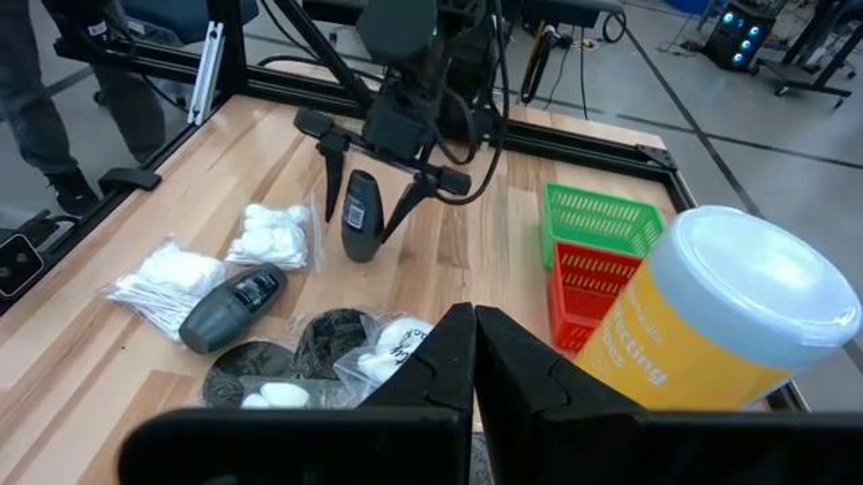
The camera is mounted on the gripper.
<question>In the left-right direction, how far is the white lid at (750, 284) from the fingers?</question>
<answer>About 16.1 cm right, I think.</answer>
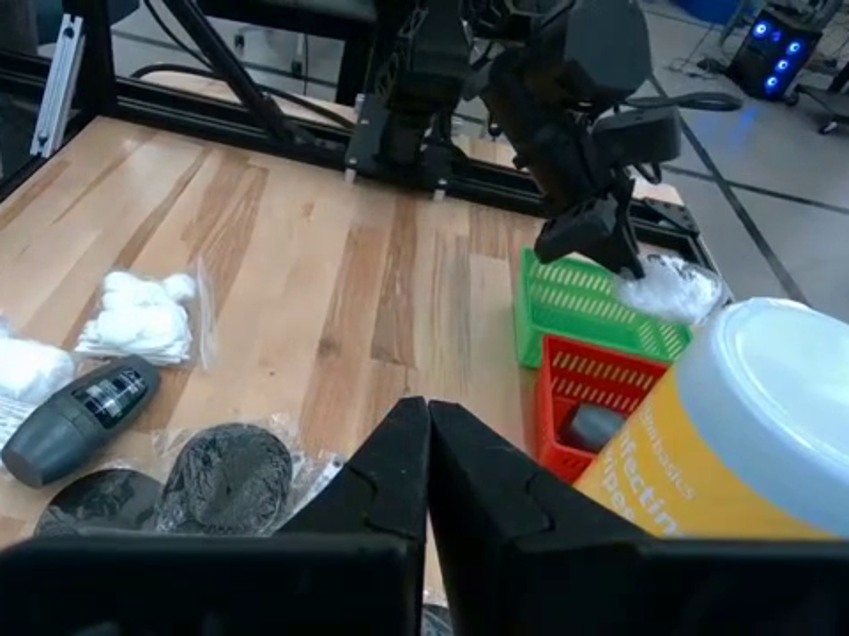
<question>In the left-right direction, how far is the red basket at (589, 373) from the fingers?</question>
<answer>About 16.6 cm right, I think.</answer>
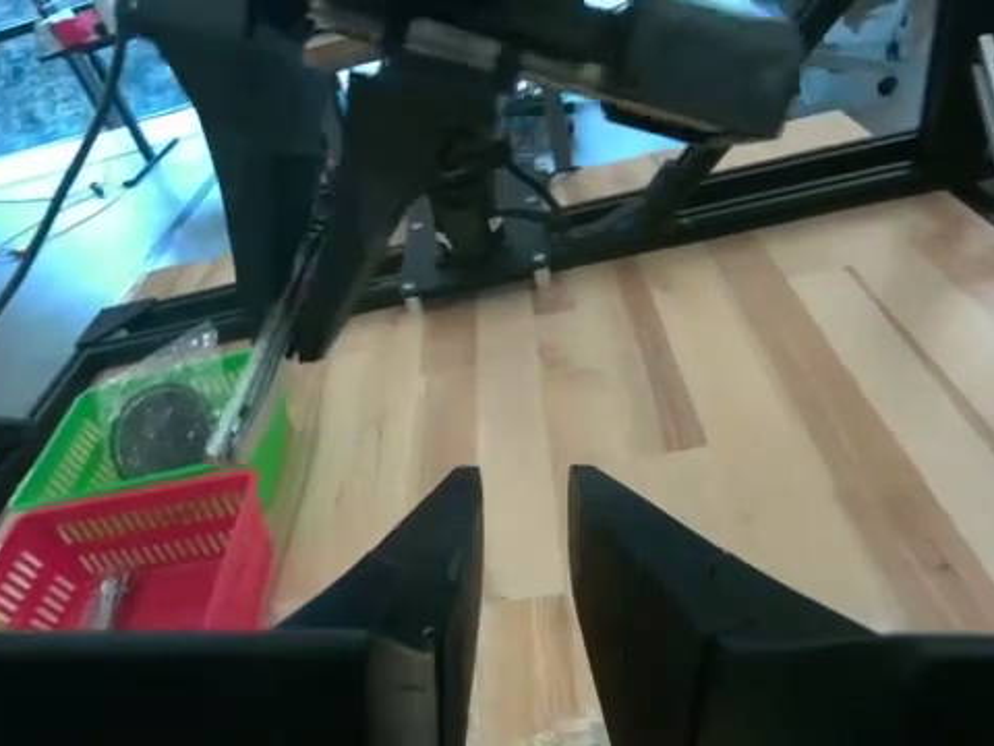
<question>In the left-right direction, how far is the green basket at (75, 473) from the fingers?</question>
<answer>About 27.2 cm left, I think.</answer>
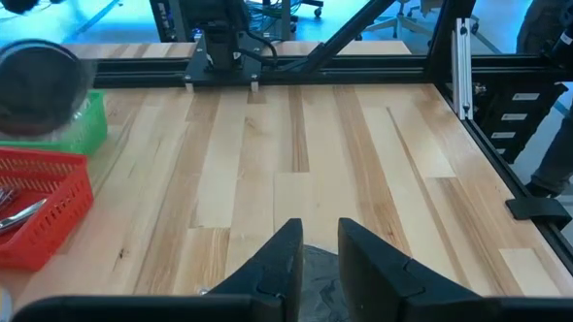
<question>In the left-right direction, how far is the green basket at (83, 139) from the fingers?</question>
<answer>About 26.6 cm left, I think.</answer>
